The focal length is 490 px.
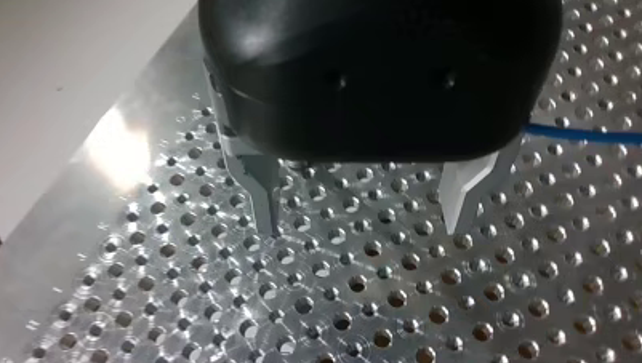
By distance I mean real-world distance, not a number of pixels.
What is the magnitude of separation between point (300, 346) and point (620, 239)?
0.16 metres

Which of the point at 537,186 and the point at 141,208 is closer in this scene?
the point at 537,186

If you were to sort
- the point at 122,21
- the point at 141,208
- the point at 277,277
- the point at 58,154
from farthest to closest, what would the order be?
the point at 122,21, the point at 58,154, the point at 141,208, the point at 277,277

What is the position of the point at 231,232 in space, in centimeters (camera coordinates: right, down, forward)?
(-4.9, 2.8, 26.3)

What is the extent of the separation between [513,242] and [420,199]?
0.05 m

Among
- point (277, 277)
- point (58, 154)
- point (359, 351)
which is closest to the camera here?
point (359, 351)

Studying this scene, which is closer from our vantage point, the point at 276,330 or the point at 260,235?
the point at 276,330

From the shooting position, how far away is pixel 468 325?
0.22m

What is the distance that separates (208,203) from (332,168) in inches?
2.85

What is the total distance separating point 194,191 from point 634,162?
9.37 inches

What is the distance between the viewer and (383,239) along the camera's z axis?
249 millimetres

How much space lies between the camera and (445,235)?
246mm

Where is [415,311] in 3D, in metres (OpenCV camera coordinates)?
(0.045, 0.061, 0.229)

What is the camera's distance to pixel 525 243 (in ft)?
0.79

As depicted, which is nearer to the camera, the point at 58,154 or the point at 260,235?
the point at 260,235

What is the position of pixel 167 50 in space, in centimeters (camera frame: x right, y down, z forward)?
(-10.7, -9.2, 34.5)

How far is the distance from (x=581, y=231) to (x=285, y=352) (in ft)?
0.51

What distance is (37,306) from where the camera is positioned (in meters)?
0.25

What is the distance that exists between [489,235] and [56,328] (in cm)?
22.4

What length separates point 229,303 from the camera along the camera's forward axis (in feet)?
0.79

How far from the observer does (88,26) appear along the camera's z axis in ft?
1.26

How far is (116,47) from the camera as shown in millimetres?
366

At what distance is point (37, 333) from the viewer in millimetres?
245
